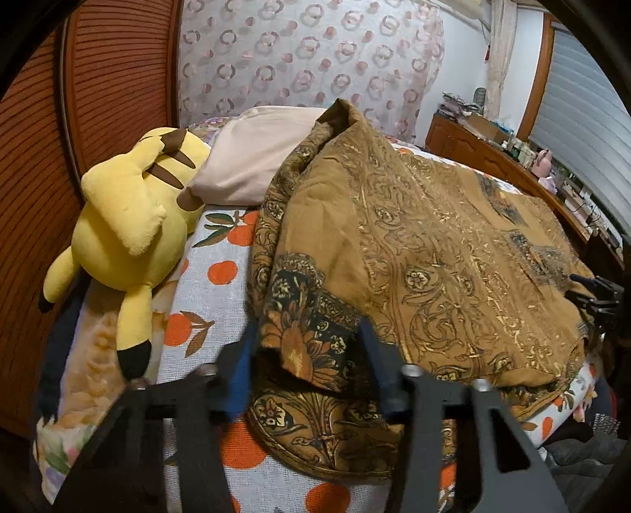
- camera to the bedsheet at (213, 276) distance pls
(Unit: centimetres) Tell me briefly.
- It's about 13.9 cm away.
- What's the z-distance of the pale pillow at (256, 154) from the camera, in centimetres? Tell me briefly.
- 20.3 cm from the camera.
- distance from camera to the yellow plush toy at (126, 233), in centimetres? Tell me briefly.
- Depth: 26.1 cm.
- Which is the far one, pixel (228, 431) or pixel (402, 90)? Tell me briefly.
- It would be pixel (402, 90).
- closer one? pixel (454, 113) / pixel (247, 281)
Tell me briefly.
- Pixel (247, 281) is nearer.
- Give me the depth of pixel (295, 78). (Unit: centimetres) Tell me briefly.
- About 150.5 cm.
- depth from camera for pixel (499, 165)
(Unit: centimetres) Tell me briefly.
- 117.9 cm or so.
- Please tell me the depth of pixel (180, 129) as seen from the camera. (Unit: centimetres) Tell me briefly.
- Close to 39.9 cm.
